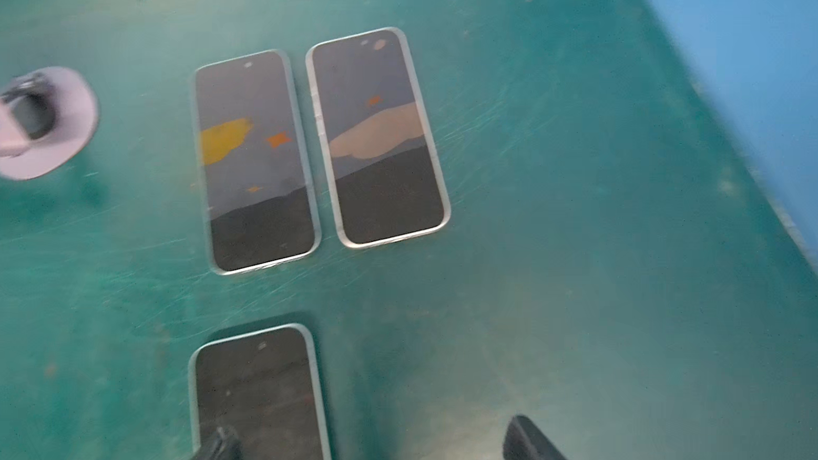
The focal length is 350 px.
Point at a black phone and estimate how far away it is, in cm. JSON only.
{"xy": [256, 174], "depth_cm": 24.1}
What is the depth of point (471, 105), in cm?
25.2
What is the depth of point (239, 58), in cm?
26.9
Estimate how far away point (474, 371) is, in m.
0.207
